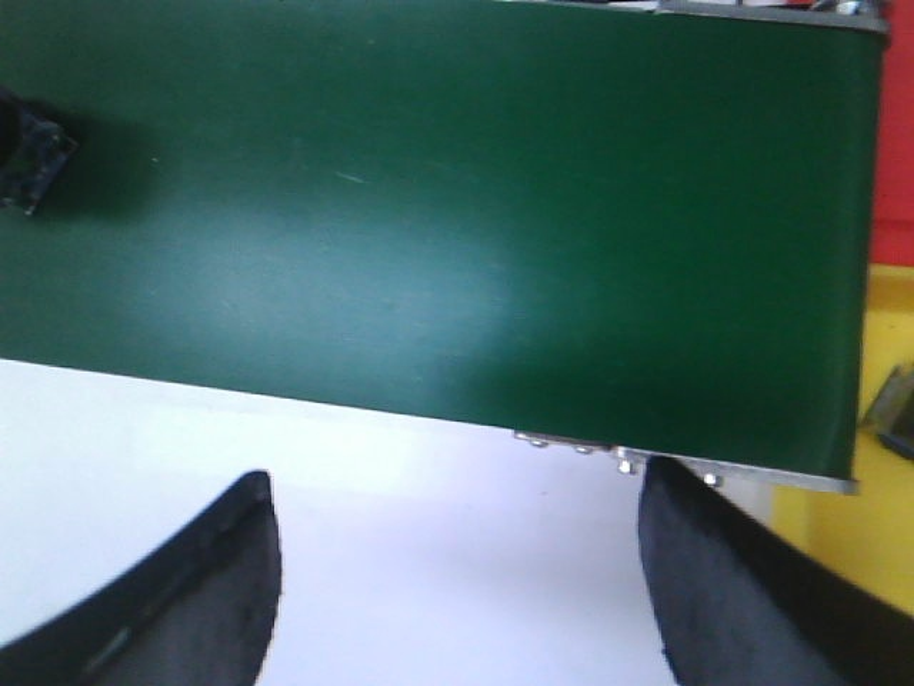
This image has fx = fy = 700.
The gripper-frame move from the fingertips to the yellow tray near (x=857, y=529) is 164 millimetres right, 111 millimetres down and 150 millimetres forward.
